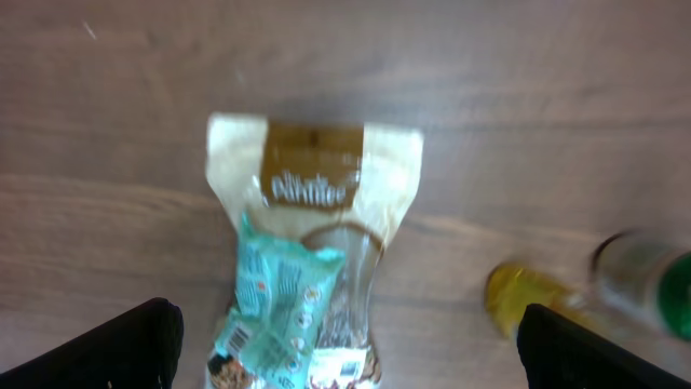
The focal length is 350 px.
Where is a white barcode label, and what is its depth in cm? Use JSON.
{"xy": [241, 335], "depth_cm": 26.0}
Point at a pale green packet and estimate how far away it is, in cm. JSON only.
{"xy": [286, 276], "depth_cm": 22.6}
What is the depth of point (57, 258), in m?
0.288
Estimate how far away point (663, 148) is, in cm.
29.3
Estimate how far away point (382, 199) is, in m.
0.251
